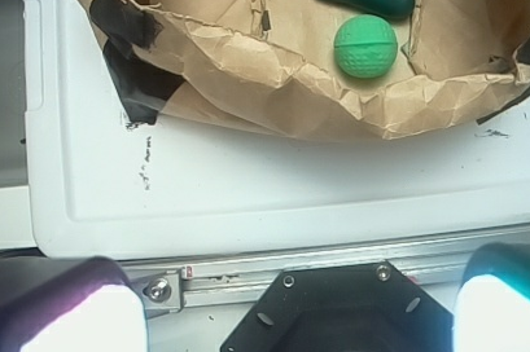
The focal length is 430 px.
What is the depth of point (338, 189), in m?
0.294
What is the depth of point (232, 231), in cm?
29.4
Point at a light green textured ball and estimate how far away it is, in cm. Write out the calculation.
Pixel: (364, 42)
Opposite edges: (334, 46), (397, 46)
Size in the image = 397 − 334 = 63 px
True size ≈ 3.8 cm
Distance = focal length × true size / size in the image = 430 × 3.8 / 63 = 25.9 cm
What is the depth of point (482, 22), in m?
0.282
